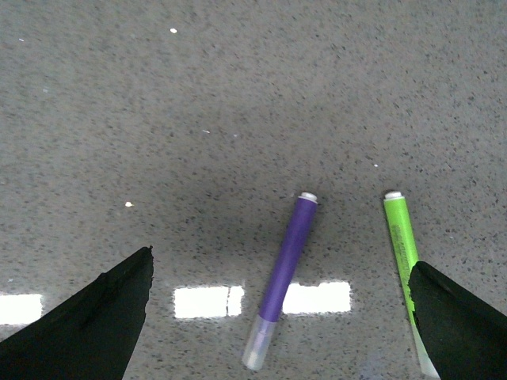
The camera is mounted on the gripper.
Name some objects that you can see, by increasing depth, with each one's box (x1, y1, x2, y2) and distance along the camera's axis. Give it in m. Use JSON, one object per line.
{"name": "purple marker", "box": [242, 192, 317, 370], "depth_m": 0.223}
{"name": "green marker", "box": [384, 192, 439, 378], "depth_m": 0.238}

